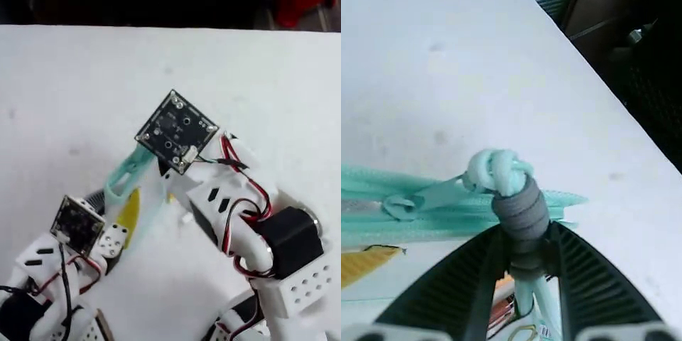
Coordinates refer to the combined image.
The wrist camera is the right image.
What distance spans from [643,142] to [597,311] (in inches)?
17.58

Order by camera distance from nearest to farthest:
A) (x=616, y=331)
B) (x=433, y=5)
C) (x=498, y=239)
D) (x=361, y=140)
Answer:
(x=616, y=331)
(x=498, y=239)
(x=361, y=140)
(x=433, y=5)

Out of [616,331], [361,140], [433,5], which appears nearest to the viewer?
[616,331]

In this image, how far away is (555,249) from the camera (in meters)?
0.122

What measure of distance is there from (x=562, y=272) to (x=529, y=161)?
1.029 ft

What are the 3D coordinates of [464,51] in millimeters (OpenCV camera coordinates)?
(-58, -150, 452)

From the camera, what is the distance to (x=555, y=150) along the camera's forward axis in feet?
1.431

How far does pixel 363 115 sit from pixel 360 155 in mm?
45

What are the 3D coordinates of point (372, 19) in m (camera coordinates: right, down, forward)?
(-0.160, -0.175, 0.427)

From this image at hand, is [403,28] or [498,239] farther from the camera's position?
[403,28]

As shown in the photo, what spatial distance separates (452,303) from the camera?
0.300 ft

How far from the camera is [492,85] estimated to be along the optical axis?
1.459 feet

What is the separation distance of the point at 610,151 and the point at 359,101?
306mm

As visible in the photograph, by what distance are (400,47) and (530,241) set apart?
1.195 ft

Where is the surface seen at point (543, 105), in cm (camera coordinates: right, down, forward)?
(4.2, -8.5, 45.9)

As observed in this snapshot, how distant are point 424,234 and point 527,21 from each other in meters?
0.436

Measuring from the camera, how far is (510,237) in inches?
5.14

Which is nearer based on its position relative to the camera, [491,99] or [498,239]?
[498,239]

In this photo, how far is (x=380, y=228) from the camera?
151 millimetres

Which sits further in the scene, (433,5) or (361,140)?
(433,5)

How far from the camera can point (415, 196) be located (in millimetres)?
153

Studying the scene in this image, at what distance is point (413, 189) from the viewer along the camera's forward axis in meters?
0.154

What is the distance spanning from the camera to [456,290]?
9.6 centimetres
